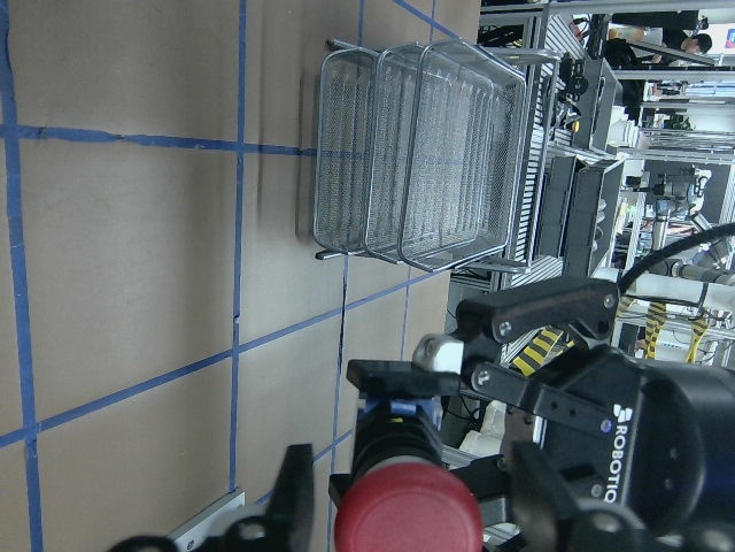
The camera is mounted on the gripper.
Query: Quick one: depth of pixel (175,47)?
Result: 49.5cm
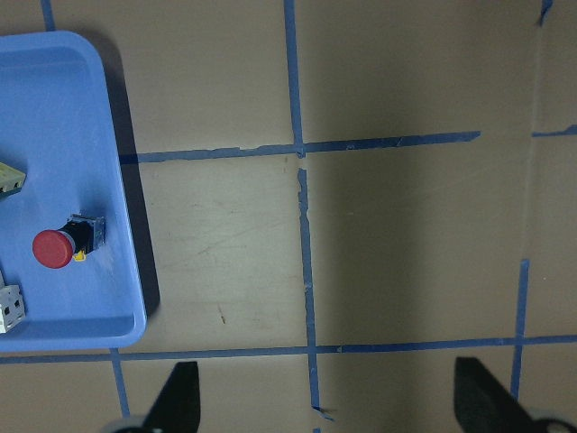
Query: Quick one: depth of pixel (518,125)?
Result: 42.3cm
